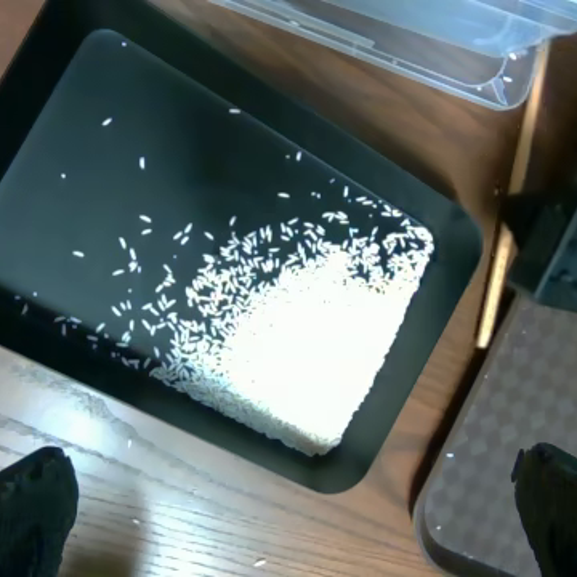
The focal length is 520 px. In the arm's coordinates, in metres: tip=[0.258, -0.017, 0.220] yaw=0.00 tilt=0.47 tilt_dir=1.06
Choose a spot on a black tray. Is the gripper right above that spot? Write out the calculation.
Black tray: pixel (50, 177)
Spot straight below the gripper: (199, 325)
Error right in the image ≈ -0.084 m
Error up in the image ≈ 0.086 m
Image right, in the arm's axes = (cos(yaw), sin(yaw)) = (cos(0.00), sin(0.00)) = (1.000, 0.000)
Image up, in the arm's axes = (-sin(yaw), cos(yaw)) = (0.000, 1.000)
Move = error right × image right + error up × image up = -0.084 × (1.000, 0.000) + 0.086 × (0.000, 1.000) = (-0.084, 0.086) m
Goal = tip + move = (0.258, -0.017) + (-0.084, 0.086) = (0.174, 0.069) m
Distance to move = √((-0.084)² + 0.086²) = 0.120 m
Lined up (within 0.02 m)? 0.120 ≥ 0.02, so no
